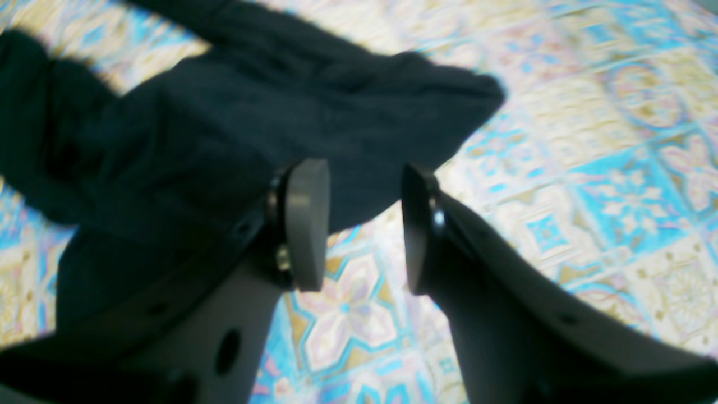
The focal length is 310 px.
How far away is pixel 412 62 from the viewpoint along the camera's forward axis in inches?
12.42

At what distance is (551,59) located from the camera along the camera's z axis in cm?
33.0

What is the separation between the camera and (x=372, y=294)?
0.235 metres

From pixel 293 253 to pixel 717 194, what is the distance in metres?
0.396

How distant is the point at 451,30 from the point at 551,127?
15.1 centimetres

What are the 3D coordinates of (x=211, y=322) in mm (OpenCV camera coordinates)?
(-30, 25, 63)

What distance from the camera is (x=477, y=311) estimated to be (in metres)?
0.074

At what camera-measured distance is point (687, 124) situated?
0.306 metres

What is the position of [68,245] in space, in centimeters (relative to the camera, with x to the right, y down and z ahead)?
(-22.4, 3.3, 23.5)

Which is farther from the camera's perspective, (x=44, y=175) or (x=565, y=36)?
(x=565, y=36)

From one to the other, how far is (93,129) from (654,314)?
476 mm

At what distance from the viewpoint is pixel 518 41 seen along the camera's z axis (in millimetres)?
339

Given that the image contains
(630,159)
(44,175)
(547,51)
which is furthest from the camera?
(547,51)

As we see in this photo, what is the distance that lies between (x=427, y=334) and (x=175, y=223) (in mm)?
214

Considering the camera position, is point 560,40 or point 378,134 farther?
point 560,40

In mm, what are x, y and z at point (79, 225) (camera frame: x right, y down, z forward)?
(-220, 18, 240)

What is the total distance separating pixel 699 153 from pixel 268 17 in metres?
0.456

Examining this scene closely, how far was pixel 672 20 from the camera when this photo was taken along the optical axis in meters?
0.365

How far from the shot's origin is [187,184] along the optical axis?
0.833 feet

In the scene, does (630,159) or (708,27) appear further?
(708,27)

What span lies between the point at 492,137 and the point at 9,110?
44.4 cm

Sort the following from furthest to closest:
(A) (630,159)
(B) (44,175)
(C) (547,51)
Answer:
(C) (547,51), (A) (630,159), (B) (44,175)

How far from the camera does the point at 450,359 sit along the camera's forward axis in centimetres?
22.0
